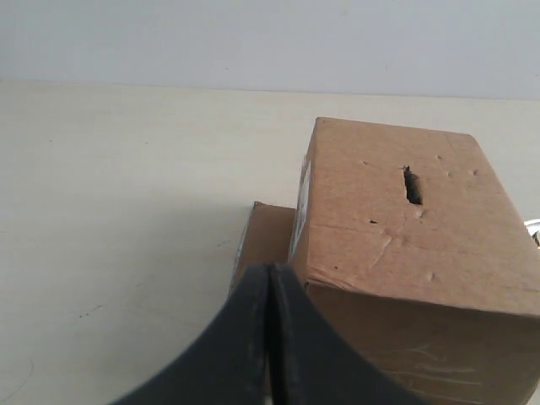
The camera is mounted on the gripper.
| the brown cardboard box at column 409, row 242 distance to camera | 23.9 cm |
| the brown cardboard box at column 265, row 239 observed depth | 38.4 cm |
